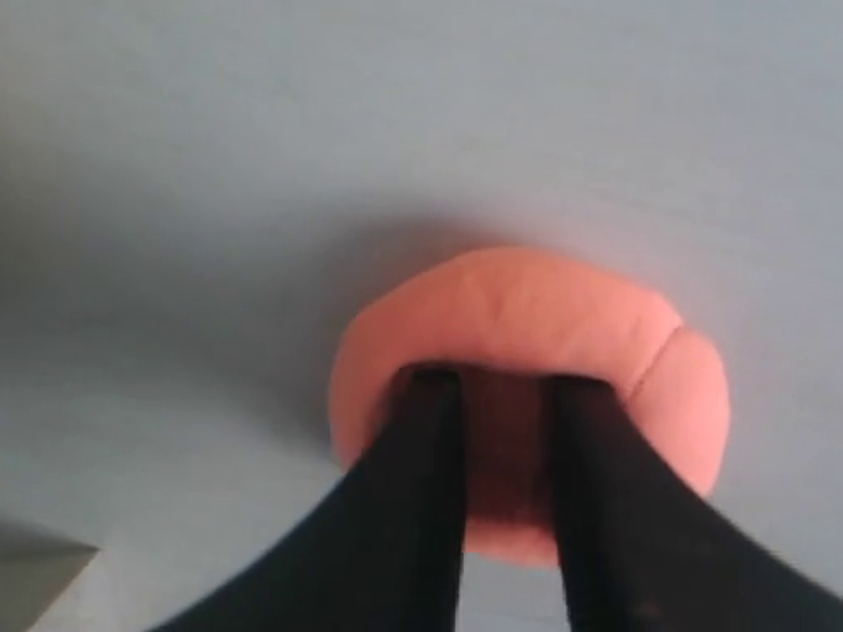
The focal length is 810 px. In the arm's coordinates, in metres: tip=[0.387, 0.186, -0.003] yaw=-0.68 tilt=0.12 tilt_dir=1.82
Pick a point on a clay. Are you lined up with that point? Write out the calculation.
Clay: at (522, 304)
Where the gripper would land: (512, 431)
Gap right in the image: about 0.001 m
Gap up in the image: about 0.021 m
Image right, in the arm's axes = (cos(yaw), sin(yaw)) = (cos(-0.68), sin(-0.68)) = (0.778, -0.629)
Image up, in the arm's axes = (-sin(yaw), cos(yaw)) = (0.629, 0.778)
Move = gap right * image right + gap up * image up = 0.001 * (0.778, -0.629) + 0.021 * (0.629, 0.778) = (0.014, 0.016) m
Goal = tip + move = (0.387, 0.186) + (0.014, 0.016) = (0.401, 0.202) m
Distance to move = sqrt(0.014^2 + 0.016^2) = 0.021 m
Lined up (within 0.02 m)? 0.021 >= 0.02, so no
